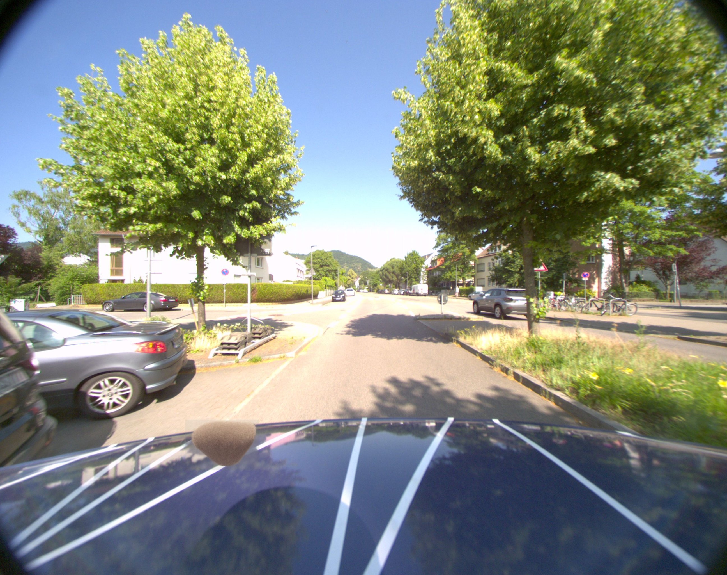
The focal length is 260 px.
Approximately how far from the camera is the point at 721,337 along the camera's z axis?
28.8ft

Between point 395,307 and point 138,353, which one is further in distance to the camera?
point 395,307

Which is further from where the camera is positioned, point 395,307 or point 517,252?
point 395,307

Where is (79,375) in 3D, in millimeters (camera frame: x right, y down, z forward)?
(-3304, 986, 2951)

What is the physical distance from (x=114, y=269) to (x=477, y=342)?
3378cm

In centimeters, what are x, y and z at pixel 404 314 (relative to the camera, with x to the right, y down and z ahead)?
(250, 155, 1614)

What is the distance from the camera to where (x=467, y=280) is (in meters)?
59.4

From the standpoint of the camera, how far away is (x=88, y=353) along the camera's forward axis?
308cm

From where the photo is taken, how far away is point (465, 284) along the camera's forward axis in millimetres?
51587

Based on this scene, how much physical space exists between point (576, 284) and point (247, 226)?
113ft

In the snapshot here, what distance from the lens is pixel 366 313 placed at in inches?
650

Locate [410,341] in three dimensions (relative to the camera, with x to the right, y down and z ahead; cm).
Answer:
(146, 165, 823)

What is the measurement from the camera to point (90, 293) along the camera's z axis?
2017 centimetres

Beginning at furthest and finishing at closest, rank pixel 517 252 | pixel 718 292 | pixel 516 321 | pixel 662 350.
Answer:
pixel 718 292 > pixel 516 321 > pixel 662 350 > pixel 517 252

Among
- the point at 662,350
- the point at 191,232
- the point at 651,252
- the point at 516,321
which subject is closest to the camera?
the point at 191,232

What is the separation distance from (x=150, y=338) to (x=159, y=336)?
0.14 m

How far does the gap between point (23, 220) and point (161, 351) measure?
2075 inches

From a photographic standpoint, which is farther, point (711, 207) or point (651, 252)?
point (651, 252)

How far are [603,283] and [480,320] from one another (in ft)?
102

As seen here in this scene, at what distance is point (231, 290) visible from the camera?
66.8 ft

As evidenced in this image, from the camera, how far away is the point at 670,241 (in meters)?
25.3

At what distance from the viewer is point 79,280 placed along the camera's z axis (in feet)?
77.4

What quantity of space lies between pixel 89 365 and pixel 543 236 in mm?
7818
